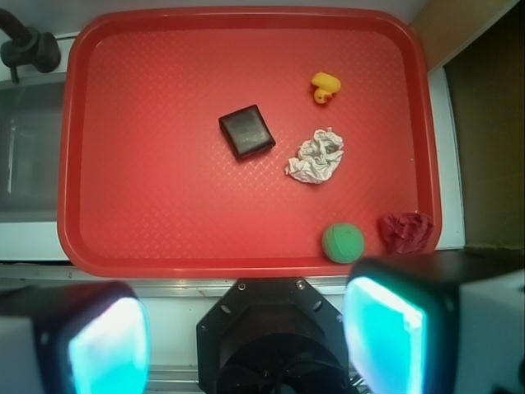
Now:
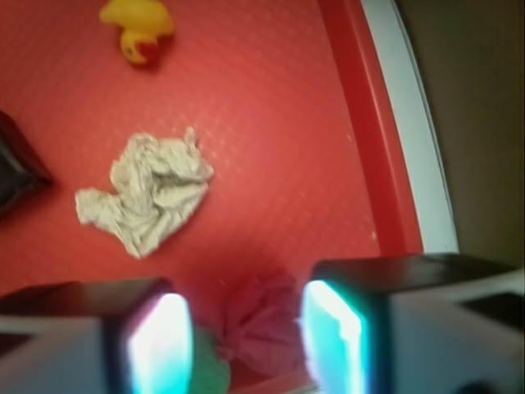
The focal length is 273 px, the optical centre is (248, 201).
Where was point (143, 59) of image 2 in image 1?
[323, 102]
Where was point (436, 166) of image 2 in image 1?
[457, 185]
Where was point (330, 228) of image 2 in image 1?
[393, 202]
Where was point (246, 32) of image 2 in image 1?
[368, 97]
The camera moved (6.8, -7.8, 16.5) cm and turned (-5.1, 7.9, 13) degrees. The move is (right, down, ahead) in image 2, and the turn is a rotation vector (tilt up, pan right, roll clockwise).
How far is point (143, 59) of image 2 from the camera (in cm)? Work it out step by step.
In image 1: (323, 102)
Lens distortion: small
Without the rotation = (323, 102) rotated by (5.1, -7.9, -13) degrees = (259, 66)
Disparity in x = 259 − 143 = 116 px
Pixels from centre = 259 − 248 = 11 px
Depth = (focal length × move right − pixels from centre × move ahead) ÷ disparity = (273 × 6.8 − 11 × 16.5) ÷ 116 = (1856.4 − 181.5) ÷ 116 = 1674.9 ÷ 116 = 14.4 cm
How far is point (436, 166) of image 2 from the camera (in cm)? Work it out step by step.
In image 1: (457, 185)
Lens distortion: too large to triangulate
Estimated depth ≈ 17.8 cm
